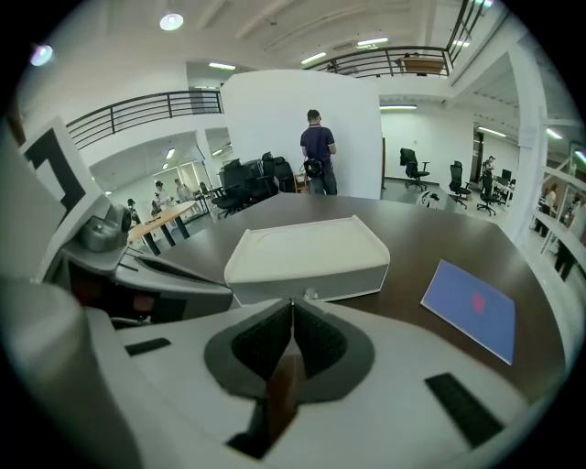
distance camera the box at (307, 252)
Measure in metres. 0.21 m.
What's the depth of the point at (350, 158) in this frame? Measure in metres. 2.17 m.
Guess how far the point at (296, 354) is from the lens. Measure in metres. 0.15 m.
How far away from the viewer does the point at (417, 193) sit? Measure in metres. 2.69 m.
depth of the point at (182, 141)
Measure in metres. 3.04 m.
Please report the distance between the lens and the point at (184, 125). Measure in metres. 2.47 m.
